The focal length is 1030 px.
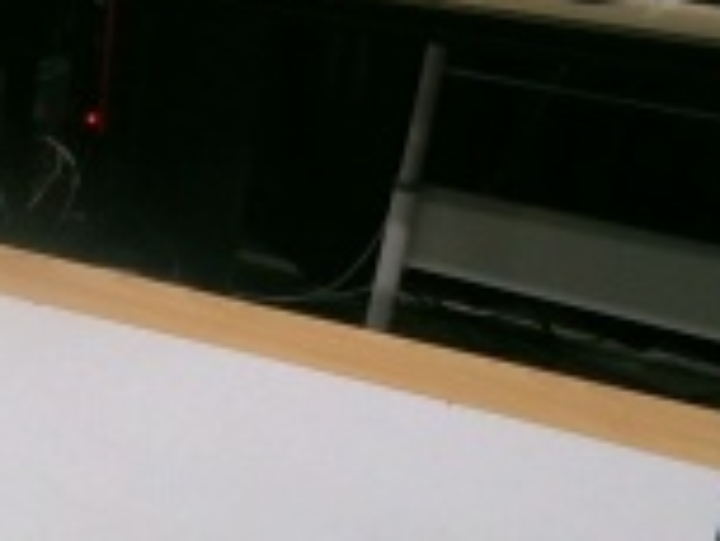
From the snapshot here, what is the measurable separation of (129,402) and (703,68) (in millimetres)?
837

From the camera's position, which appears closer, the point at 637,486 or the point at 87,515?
the point at 87,515

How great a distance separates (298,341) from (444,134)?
1403 mm

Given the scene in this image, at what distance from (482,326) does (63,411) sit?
1.78 meters

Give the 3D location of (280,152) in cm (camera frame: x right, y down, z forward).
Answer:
(-16.9, -23.9, 213.4)

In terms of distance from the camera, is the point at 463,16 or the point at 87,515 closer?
the point at 87,515

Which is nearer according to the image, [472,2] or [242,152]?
[472,2]

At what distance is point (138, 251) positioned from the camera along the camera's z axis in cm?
188.4

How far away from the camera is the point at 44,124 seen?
79.15 inches

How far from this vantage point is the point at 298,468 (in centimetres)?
38.8

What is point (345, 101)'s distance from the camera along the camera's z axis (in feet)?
6.79

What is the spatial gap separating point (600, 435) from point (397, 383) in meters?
0.09

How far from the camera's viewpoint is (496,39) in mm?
1130

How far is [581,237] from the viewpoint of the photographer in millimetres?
1732

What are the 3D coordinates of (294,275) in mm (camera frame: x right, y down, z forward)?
(-144, 11, 2194)

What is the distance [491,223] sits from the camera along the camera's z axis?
1763mm

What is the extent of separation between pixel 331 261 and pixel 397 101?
1.147 ft

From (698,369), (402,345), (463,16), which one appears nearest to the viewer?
(402,345)

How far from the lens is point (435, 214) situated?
70.08 inches

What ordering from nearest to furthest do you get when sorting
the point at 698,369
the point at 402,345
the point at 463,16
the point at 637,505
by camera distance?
the point at 637,505, the point at 402,345, the point at 463,16, the point at 698,369

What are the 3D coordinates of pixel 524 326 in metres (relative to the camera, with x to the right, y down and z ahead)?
(0.315, 0.117, 2.166)

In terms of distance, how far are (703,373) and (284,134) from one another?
91.8cm

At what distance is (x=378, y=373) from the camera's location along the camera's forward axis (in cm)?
50.2
